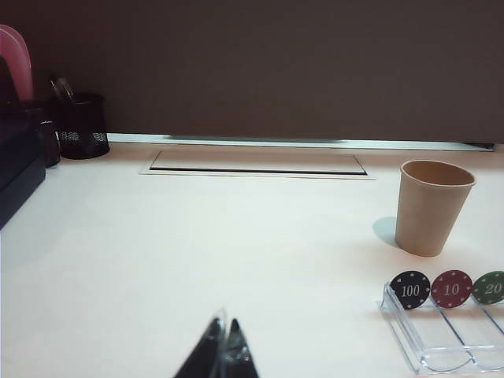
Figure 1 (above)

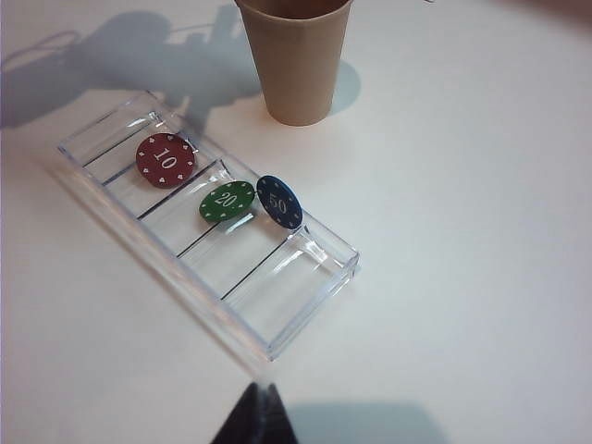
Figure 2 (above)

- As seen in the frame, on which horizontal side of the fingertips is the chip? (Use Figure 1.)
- right
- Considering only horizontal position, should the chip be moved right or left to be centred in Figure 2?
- right
